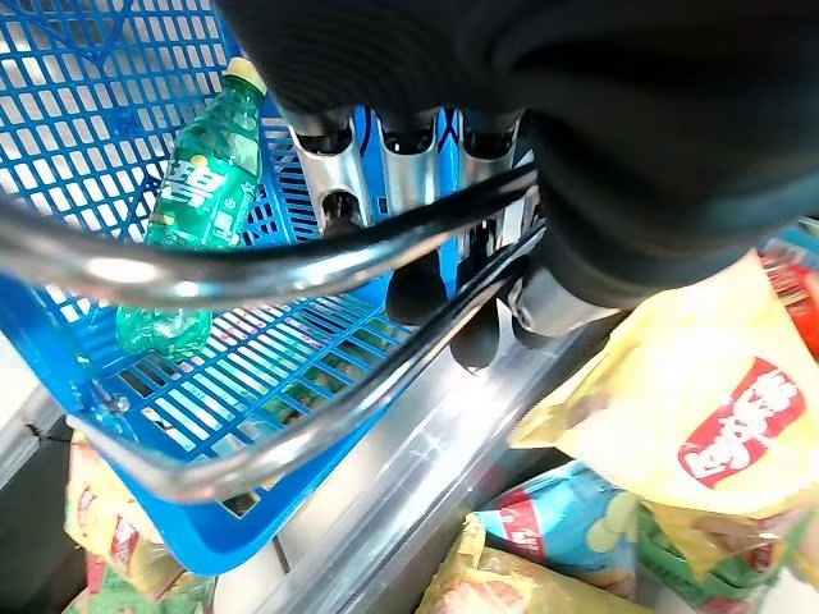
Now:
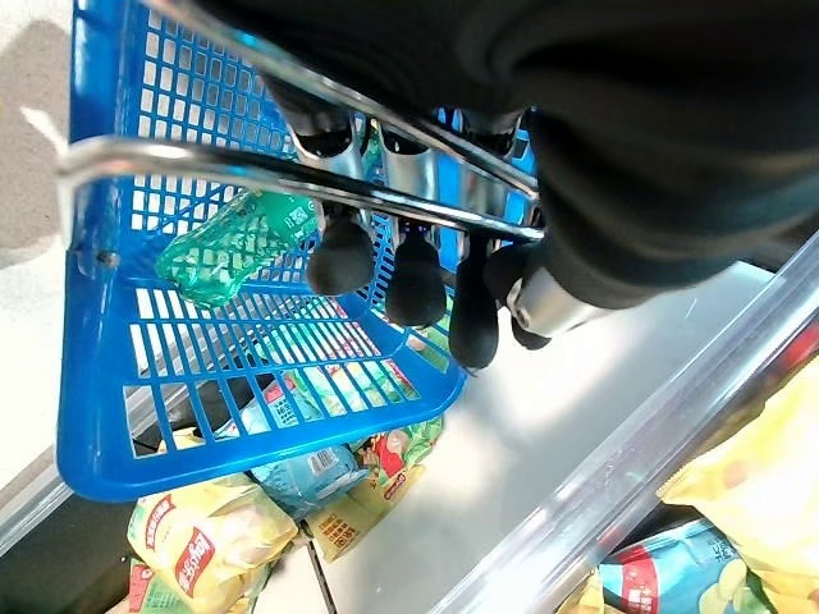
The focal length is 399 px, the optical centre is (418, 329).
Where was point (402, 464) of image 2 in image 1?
hidden
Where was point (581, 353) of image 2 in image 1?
hidden
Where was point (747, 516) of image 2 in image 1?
[597, 453]
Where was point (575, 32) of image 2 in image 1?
on the gripper
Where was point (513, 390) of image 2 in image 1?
hidden
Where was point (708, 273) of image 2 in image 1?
on the gripper
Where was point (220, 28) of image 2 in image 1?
moved
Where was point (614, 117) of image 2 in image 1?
on the gripper
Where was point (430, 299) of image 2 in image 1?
moved
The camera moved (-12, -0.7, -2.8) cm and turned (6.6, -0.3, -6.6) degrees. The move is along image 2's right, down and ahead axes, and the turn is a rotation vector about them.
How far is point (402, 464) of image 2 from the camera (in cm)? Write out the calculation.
In image 1: hidden, so can't triangulate
Estimated depth ≈ 58.0 cm
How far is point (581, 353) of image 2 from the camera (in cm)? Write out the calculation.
In image 1: hidden, so can't triangulate
Estimated depth ≈ 61.1 cm
